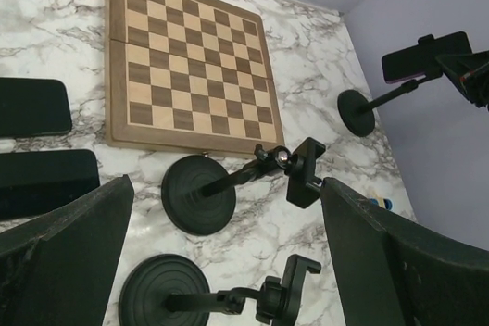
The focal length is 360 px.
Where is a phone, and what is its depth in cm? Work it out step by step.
Pixel: (424, 58)
Edge pixels: (418, 42), (431, 70)
Size in pixels = sqrt((431 - 418)**2 + (70 - 42)**2) = 31 px
Physical size ~ 5.8 cm
Distance from the camera = focal length * physical size / size in pixels = 360 * 5.8 / 31 = 67.4 cm
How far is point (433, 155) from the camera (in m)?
0.826
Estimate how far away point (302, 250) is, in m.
0.584
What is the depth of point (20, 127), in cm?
39.7
